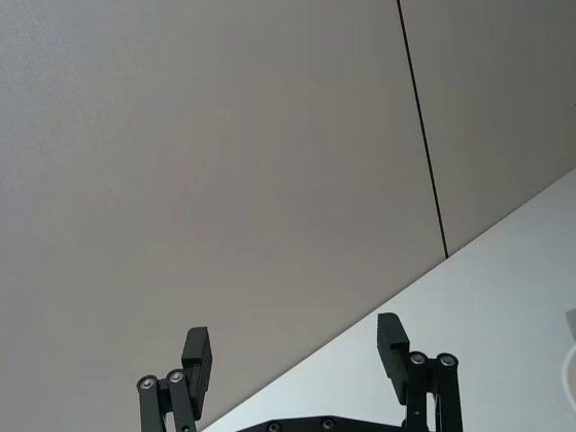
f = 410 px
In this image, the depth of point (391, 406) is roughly 34.7 cm.
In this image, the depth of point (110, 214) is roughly 30.6 cm.
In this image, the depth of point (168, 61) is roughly 31.1 cm.
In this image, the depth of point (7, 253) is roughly 27.4 cm.
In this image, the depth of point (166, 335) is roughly 34.2 cm.
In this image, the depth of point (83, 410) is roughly 31.5 cm.
